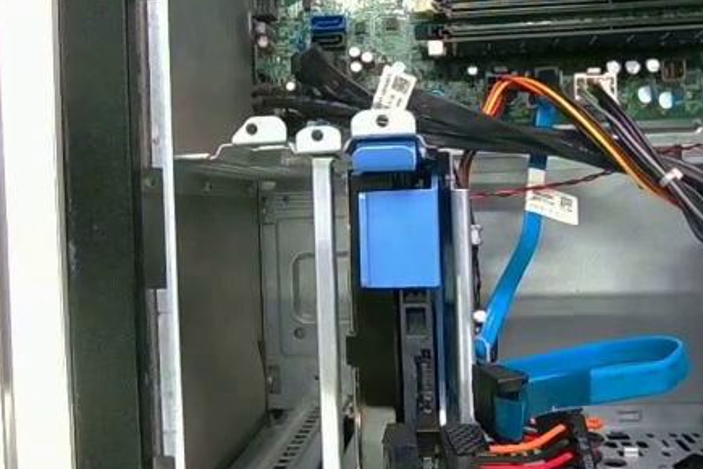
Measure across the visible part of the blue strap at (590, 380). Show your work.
Physical size ≈ 5.6 cm
Endpoints: (495, 404), (687, 356)
Apparent size = sqrt((687 - 495)^2 + (404 - 356)^2) = 198 px
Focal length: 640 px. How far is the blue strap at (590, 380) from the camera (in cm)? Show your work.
Distance = focal length * physical size / apparent size = 640 * 5.6 / 198 = 18.1 cm
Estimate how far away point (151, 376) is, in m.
0.168
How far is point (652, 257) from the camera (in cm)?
32.3
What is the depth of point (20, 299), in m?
0.354
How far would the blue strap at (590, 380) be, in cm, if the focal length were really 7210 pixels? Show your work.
Distance = focal length * physical size / apparent size = 7210 * 5.6 / 198 = 203.9 cm
